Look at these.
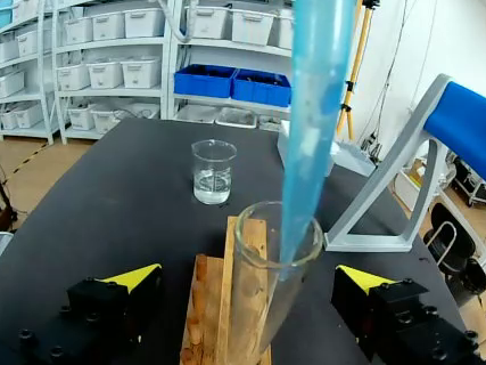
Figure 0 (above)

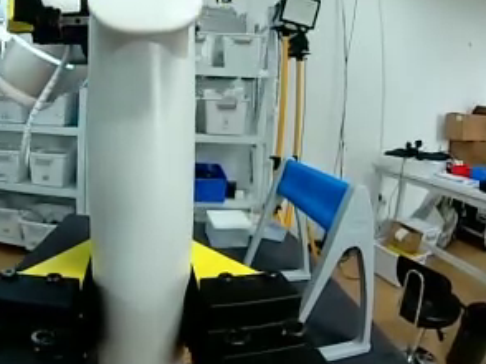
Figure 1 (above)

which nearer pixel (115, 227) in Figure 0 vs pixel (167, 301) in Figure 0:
Pixel (167, 301) in Figure 0.
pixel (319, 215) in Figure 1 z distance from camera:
50.1 centimeters.
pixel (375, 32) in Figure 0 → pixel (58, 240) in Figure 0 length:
262.4 centimeters.
